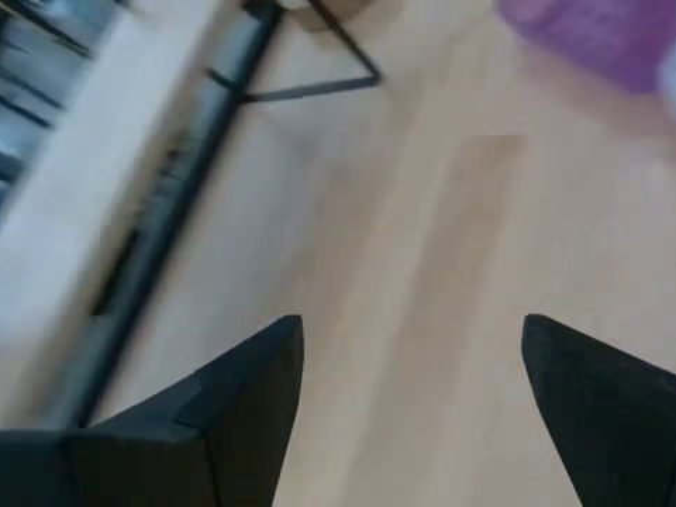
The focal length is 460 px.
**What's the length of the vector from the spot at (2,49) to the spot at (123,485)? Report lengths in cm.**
344.7 cm

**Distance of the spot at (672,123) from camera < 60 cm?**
yes

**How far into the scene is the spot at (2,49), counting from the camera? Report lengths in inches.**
106.6 in

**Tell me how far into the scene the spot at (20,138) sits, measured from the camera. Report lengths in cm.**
284.3 cm

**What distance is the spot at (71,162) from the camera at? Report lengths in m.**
0.341 m

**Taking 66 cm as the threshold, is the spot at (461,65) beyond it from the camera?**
no

